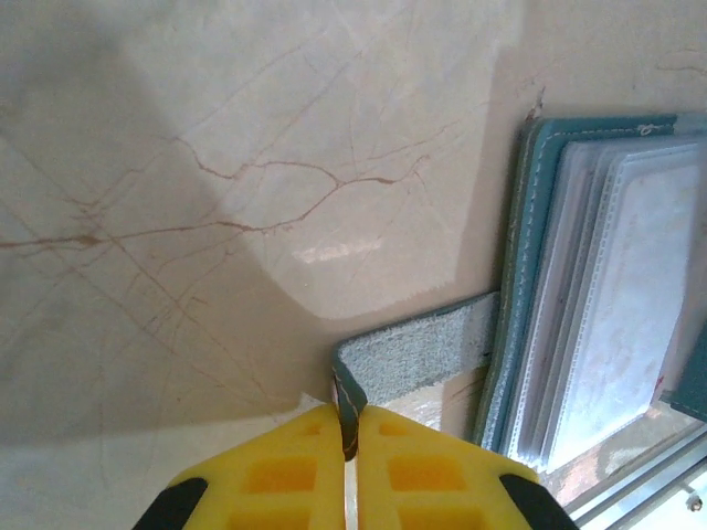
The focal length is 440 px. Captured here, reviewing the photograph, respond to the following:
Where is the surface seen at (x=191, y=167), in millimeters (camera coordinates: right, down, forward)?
(-23, -15, 65)

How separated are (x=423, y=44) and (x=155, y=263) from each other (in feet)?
0.19

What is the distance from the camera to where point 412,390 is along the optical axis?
10.8cm

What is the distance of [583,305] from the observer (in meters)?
0.10

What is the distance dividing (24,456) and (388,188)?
7.6 centimetres

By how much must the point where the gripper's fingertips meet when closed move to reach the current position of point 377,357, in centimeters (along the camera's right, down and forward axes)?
(0.6, -1.5, 0.4)

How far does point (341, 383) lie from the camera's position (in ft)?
0.29

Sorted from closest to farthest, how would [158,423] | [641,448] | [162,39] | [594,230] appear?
[162,39]
[158,423]
[594,230]
[641,448]

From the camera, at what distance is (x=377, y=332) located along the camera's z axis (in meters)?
0.09

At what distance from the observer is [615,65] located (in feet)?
0.33

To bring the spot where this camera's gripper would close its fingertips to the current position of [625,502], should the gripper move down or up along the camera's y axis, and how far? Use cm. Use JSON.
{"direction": "down", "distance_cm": 9.2}

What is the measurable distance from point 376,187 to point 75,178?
4.8 centimetres

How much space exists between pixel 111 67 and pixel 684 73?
0.14 m

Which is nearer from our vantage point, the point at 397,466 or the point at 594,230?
the point at 397,466

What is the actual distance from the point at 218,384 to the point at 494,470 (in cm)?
5.0

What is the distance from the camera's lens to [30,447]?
0.223 ft

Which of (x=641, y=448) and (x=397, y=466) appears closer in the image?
(x=397, y=466)

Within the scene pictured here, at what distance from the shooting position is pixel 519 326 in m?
0.11

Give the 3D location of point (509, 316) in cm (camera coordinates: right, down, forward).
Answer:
(4.1, 1.2, 10.8)

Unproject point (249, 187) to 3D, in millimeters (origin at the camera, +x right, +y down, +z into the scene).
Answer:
(-16, -13, 70)

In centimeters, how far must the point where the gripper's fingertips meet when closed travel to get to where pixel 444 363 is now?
3.1

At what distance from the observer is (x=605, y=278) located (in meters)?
0.10

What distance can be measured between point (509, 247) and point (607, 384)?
5.8 centimetres

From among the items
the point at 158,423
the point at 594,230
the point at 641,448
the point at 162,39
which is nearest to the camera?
the point at 162,39

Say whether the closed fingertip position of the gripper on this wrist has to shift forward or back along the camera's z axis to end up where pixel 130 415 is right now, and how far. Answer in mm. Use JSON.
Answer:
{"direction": "back", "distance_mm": 18}

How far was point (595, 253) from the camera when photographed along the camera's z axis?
99 millimetres

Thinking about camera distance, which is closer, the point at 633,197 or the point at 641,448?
the point at 633,197
